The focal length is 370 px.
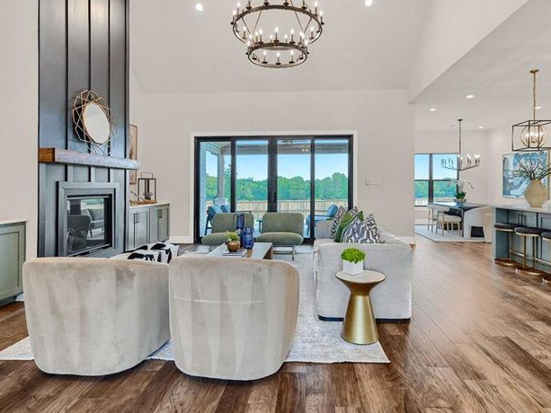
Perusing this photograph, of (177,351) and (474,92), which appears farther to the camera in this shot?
(474,92)

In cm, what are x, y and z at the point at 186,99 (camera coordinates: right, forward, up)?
(-187, 780, 230)

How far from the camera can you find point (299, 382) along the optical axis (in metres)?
2.29

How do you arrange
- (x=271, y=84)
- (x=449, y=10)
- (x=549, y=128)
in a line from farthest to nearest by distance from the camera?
(x=549, y=128), (x=271, y=84), (x=449, y=10)

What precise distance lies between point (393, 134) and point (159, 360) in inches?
249

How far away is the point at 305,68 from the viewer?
701cm

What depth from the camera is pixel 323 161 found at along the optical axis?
7.68 m

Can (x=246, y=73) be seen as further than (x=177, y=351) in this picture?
Yes

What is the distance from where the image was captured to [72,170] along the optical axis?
4.24 meters

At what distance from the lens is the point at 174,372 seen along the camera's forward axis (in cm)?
245

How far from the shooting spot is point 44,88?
3.81 metres

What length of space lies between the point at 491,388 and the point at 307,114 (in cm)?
621

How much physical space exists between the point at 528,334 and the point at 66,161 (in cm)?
465

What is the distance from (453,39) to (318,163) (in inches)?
140

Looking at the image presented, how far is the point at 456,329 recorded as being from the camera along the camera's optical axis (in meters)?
3.08

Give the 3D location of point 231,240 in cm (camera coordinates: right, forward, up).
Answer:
(-50, 436, -39)

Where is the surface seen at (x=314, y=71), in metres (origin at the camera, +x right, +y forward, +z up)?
(0.78, 7.06, 2.67)

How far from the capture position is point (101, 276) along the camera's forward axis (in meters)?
2.28

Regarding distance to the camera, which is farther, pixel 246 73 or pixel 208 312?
pixel 246 73

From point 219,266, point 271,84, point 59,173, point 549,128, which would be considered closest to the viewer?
point 219,266

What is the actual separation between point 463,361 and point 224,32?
614 cm

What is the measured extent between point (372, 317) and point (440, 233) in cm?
699

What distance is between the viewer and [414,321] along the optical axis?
10.8ft
